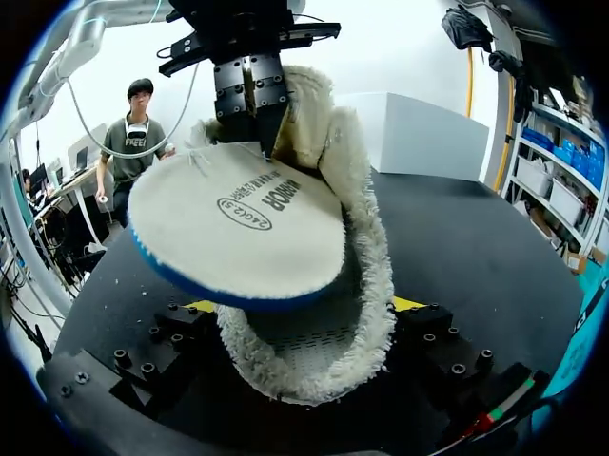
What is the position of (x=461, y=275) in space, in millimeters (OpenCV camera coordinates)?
(131, 42, 128)

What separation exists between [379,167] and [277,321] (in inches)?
11.90

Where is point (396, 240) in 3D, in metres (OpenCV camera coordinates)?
(0.081, 0.014, 0.169)

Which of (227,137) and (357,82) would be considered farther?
(357,82)

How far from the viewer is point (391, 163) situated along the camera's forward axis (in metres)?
0.314

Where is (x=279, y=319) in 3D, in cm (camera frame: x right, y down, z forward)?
(-1.5, 5.3, 10.5)

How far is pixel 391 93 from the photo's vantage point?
244 mm

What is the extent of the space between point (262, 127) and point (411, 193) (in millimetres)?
229

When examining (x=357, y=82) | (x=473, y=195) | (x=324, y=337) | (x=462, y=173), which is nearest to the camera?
(x=324, y=337)

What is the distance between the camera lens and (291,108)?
0.112m

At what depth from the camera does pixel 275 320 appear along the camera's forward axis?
0.104m

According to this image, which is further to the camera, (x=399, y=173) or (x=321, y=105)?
(x=399, y=173)

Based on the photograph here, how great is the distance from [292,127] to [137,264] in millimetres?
176

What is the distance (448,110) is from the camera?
25.2 centimetres

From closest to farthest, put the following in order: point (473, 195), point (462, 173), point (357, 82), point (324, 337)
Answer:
point (324, 337) → point (473, 195) → point (462, 173) → point (357, 82)

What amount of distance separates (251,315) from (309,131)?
0.117 metres

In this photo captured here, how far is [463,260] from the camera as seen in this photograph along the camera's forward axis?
142 millimetres

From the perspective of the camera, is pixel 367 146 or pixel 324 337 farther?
pixel 367 146

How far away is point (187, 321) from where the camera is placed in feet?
0.208

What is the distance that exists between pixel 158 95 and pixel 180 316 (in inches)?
70.22

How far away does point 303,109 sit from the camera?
0.360ft

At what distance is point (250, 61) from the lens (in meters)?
0.096

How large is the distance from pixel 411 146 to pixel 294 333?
337mm
